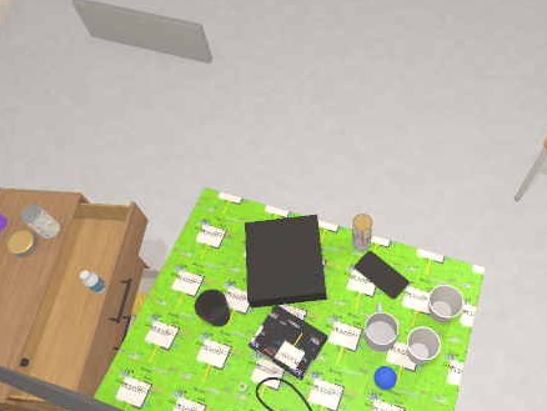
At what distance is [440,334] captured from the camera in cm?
124.8

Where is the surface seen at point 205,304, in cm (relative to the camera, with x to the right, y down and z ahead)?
(-18.0, 26.3, 132.2)

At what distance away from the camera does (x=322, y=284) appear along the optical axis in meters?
1.30

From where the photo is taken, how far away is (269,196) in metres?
2.56

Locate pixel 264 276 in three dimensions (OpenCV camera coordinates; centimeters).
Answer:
(-2.5, 19.3, 133.4)

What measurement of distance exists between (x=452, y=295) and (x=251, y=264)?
54.2 cm

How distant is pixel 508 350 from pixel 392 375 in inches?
44.63

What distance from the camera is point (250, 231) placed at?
4.622 ft

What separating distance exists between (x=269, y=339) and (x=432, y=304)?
44.6 centimetres

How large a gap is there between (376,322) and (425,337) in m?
0.14

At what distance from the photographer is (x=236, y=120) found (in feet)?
9.34

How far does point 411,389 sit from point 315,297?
1.104 feet

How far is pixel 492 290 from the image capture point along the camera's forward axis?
215.7 cm

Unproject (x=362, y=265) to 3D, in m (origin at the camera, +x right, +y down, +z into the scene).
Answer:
(0.251, 0.169, 1.365)

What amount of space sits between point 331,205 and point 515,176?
949mm

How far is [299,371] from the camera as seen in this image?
48.06 inches

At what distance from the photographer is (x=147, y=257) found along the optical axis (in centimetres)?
247.9

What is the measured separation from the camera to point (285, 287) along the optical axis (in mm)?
1309
